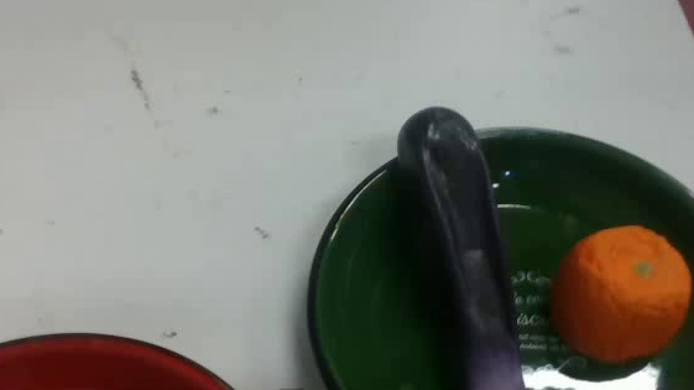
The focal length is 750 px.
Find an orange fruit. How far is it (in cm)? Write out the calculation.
Location: (620, 291)
Opposite edges: (595, 358), (648, 229)
Apparent size = √((648 - 595)² + (358 - 229)²) = 139 px
Real size ≈ 6.8 cm
Distance from the camera = focal length · real size / apparent size = 750 · 6.8 / 139 = 36.7 cm
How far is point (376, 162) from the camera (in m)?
0.459
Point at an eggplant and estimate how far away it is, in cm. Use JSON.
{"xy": [442, 160], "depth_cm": 38.2}
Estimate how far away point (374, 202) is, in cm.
41.3
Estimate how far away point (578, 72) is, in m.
0.494
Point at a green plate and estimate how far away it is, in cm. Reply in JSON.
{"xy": [381, 316], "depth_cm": 39.7}
